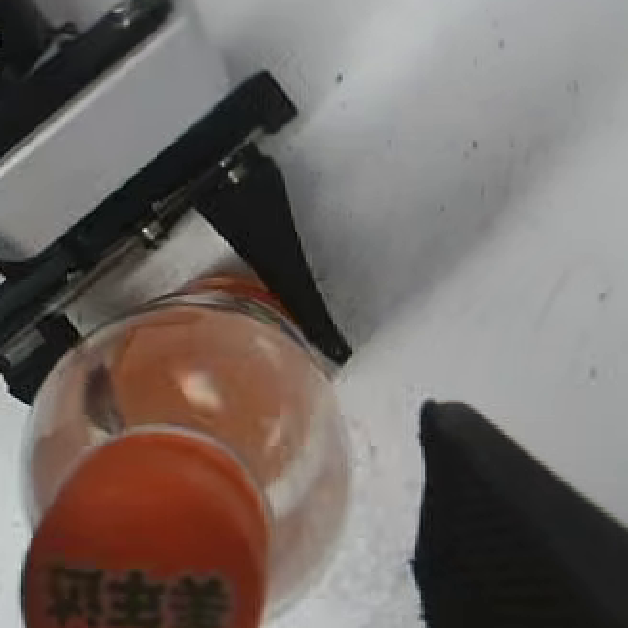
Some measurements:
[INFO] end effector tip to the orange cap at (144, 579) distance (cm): 2
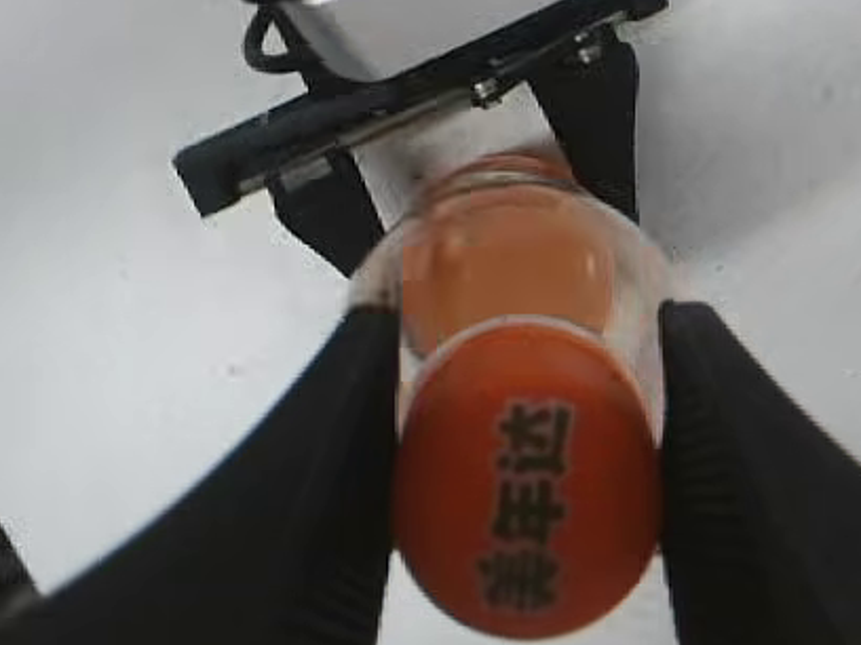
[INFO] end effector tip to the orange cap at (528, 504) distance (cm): 2
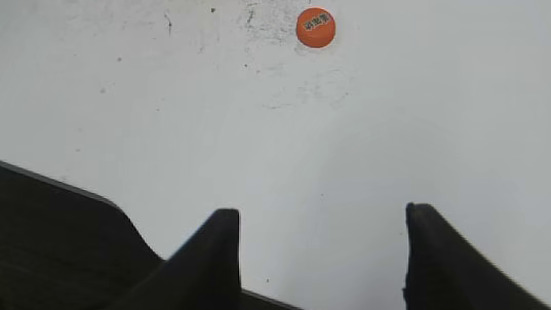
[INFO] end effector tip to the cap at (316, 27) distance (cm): 27
